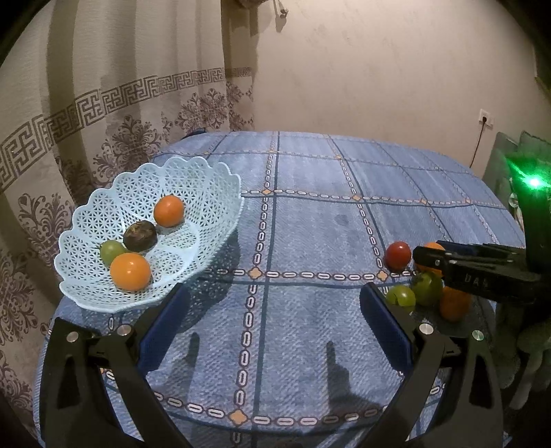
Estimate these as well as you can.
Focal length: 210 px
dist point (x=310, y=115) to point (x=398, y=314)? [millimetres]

1136

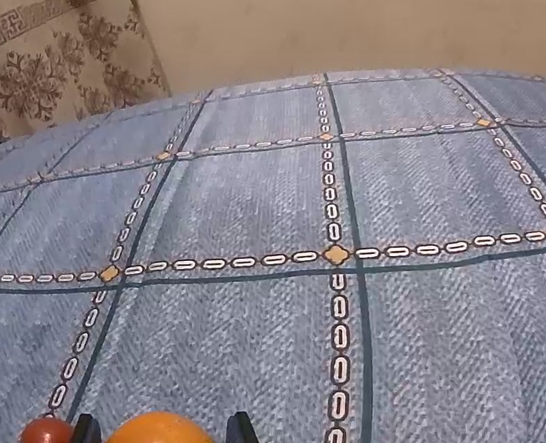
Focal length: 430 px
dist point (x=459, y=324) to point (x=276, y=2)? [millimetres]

961

